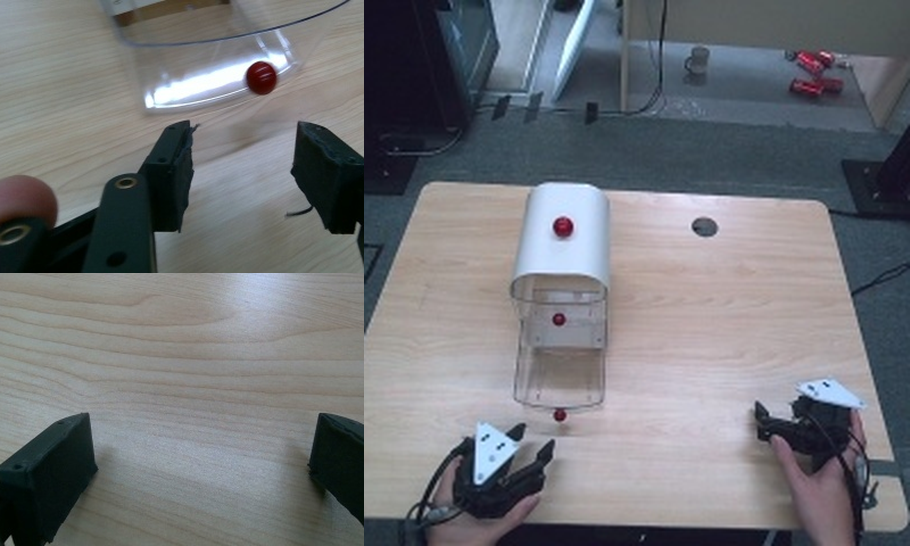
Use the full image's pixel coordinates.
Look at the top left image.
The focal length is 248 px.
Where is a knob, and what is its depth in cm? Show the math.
Position in the image: (262, 77)
Endpoints: (261, 62), (261, 94)
Size in pixels = 94 - 62 = 32 px
Actual size: about 1.7 cm
Distance from the camera = focal length * actual size / size in pixels = 248 * 1.7 / 32 = 13.2 cm
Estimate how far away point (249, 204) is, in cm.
12.4
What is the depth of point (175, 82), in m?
0.17
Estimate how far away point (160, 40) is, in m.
0.19
